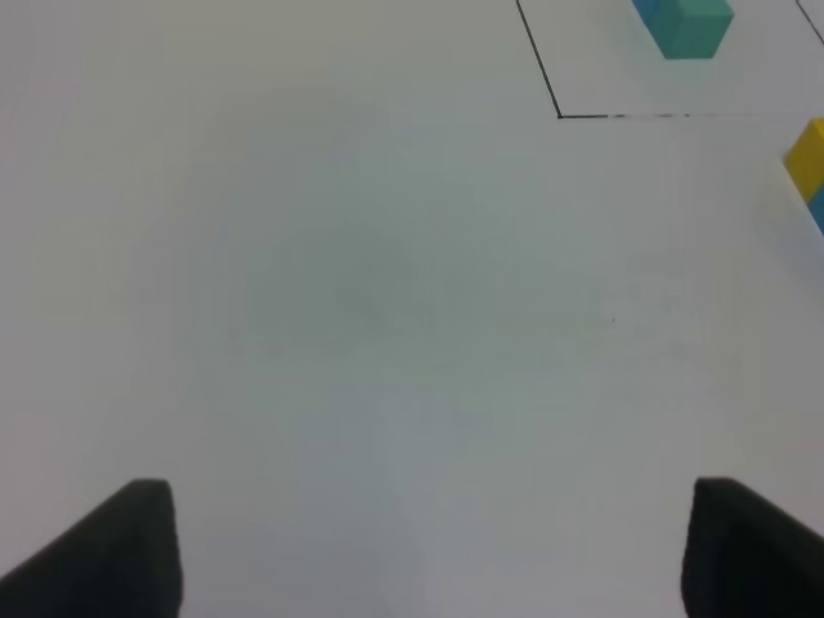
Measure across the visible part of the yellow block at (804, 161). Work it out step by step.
Physical size ≈ 4.3 cm
Edges: (804, 131), (804, 198)
Apparent size = 198 − 131 = 67 px
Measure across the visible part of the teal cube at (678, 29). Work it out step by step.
Physical size ≈ 5.8 cm
Edges: (649, 29), (726, 29)
Apparent size = 726 − 649 = 77 px
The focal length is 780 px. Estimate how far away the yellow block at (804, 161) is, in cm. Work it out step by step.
Distance from the camera = focal length × physical size / apparent size = 780 × 4.3 / 67 = 50.1 cm
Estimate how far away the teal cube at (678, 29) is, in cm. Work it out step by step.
Distance from the camera = focal length × physical size / apparent size = 780 × 5.8 / 77 = 58.8 cm
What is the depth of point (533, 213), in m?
0.47
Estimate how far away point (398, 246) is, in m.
0.45
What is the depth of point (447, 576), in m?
0.34
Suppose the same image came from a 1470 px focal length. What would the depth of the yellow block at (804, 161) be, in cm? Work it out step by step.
Distance from the camera = focal length × physical size / apparent size = 1470 × 4.3 / 67 = 94.3 cm
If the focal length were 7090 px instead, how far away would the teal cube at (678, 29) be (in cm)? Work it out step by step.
Distance from the camera = focal length × physical size / apparent size = 7090 × 5.8 / 77 = 534.1 cm
